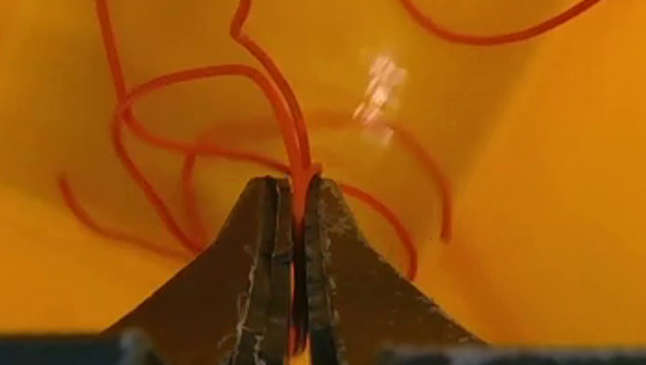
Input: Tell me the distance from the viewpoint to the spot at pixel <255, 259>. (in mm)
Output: 101 mm
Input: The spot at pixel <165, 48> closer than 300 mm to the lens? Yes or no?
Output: yes
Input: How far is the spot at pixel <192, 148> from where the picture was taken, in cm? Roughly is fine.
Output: 16 cm
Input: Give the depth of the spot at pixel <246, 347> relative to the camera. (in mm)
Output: 74 mm
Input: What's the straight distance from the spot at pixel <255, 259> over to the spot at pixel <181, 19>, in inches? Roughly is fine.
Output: 3 in
